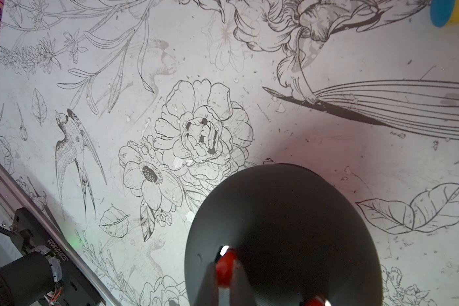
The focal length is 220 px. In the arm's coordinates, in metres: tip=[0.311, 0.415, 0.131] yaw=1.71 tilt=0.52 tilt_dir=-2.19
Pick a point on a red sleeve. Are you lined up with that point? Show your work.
Red sleeve: pixel (226, 274)
Going straight down, the gripper lands at: (232, 262)
Offset right in the picture ≈ 0.003 m
Offset up in the picture ≈ 0.004 m
Picture right, in the arm's axes = (cos(yaw), sin(yaw)) = (cos(1.71), sin(1.71)) = (-0.139, 0.990)
Picture up, in the arm's axes = (-sin(yaw), cos(yaw)) = (-0.990, -0.139)
Move = offset right * picture right + offset up * picture up = 0.003 * (-0.139, 0.990) + 0.004 * (-0.990, -0.139) = (-0.004, 0.002) m
New position = tip + move = (0.311, 0.415) + (-0.004, 0.002) = (0.307, 0.417) m
Length of the move = sqrt((-0.004)^2 + 0.002^2) = 0.004 m
Lined up (within 0.02 m)? 0.004 < 0.02, so yes
